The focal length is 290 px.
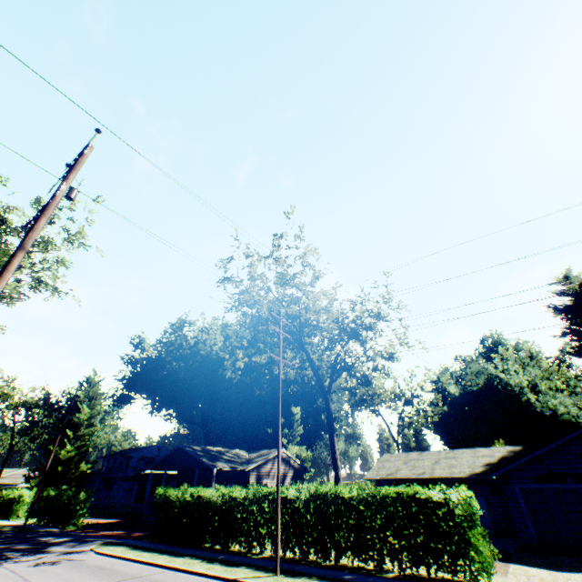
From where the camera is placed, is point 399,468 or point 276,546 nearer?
point 276,546

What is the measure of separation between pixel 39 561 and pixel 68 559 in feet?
4.12

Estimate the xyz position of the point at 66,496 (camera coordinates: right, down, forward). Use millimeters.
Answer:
(-20221, 18580, 26250)

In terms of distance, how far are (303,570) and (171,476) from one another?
103ft

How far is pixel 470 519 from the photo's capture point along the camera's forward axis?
11812 millimetres

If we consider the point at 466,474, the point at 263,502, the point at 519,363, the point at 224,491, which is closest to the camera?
the point at 263,502

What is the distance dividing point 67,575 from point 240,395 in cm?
3940

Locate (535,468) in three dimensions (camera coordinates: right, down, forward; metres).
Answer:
(14.50, 10.56, 17.28)

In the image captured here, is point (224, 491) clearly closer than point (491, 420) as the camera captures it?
Yes

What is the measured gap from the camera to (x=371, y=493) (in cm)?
1297

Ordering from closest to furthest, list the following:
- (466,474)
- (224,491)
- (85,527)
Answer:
(224,491), (466,474), (85,527)

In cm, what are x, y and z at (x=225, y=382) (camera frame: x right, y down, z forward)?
(-1141, 1604, 5106)

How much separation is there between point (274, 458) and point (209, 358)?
30.8 m

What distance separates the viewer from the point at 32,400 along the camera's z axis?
5234cm

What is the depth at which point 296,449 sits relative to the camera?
51.1 m

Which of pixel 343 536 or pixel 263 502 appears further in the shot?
pixel 263 502

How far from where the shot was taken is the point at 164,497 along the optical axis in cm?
2047

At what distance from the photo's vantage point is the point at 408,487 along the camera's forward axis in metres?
12.3

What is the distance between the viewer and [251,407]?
52.4m

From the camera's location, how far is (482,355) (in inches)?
2736

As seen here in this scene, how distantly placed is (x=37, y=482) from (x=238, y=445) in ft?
114

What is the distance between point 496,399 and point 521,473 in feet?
108

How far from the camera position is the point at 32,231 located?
280 inches
